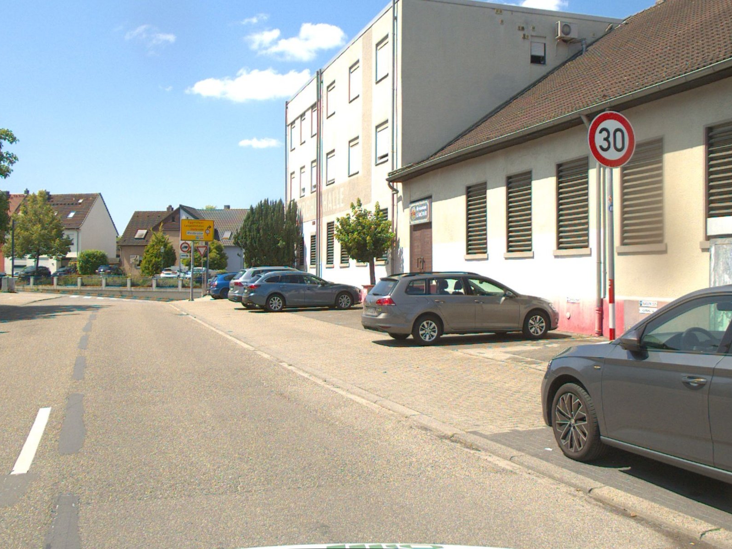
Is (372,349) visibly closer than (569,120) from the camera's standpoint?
Yes

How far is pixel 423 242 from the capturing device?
26.5 meters

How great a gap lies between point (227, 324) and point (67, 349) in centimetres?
722

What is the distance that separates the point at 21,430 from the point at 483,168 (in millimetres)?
17029

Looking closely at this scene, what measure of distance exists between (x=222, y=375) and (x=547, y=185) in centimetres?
1097

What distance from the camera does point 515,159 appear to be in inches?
803

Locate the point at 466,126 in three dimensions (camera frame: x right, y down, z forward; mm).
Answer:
(3955, -5517, 29051)

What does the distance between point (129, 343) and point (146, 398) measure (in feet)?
24.5

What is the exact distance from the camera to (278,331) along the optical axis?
1905cm

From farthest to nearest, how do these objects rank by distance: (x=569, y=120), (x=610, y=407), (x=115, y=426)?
(x=569, y=120), (x=115, y=426), (x=610, y=407)

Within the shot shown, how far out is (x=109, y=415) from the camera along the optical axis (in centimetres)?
775

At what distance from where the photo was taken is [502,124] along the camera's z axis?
24317 millimetres

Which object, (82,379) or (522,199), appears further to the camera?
(522,199)

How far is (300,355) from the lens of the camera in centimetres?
1390

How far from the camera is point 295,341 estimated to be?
16.5 metres

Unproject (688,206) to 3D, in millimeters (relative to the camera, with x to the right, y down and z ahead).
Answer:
(6233, -1264, 14460)

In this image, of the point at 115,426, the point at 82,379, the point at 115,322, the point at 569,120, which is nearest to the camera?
the point at 115,426

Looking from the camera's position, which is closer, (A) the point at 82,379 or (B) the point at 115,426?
(B) the point at 115,426

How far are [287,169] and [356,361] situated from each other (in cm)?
3391

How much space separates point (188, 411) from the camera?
8.21m

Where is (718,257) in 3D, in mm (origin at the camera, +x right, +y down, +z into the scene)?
(5144, -240, 10925)

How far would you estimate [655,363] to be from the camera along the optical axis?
543cm

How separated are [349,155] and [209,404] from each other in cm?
2647
